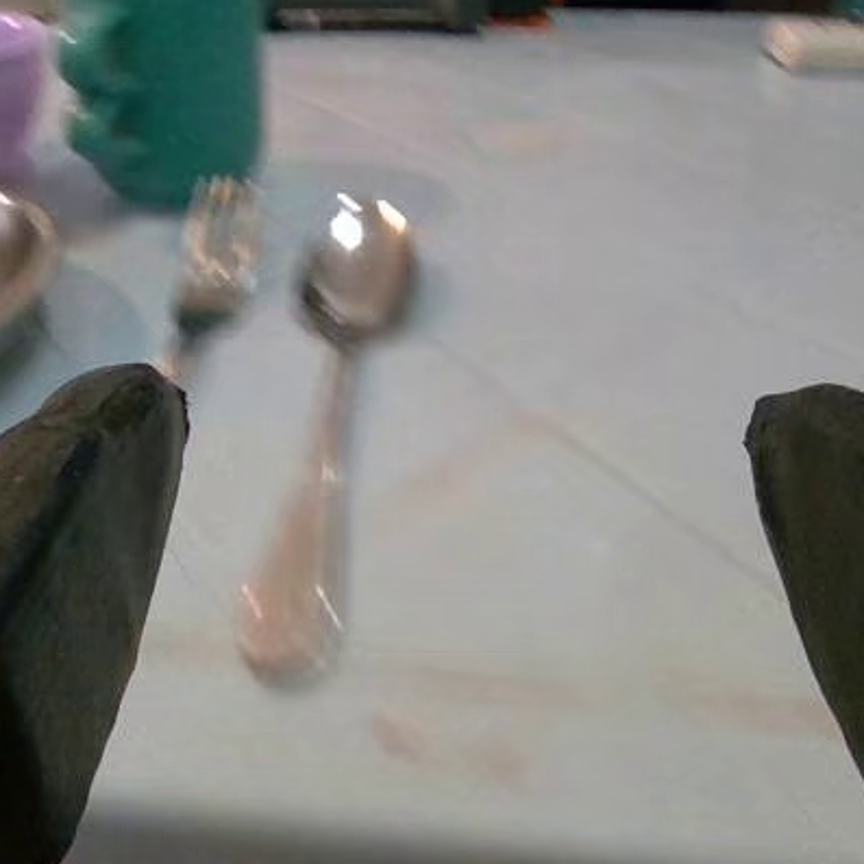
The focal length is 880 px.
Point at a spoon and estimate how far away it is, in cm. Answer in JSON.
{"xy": [355, 286], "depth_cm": 28.9}
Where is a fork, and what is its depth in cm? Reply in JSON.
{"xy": [225, 220], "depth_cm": 34.8}
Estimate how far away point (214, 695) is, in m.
0.169
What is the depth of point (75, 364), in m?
0.263
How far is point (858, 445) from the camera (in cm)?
8.0
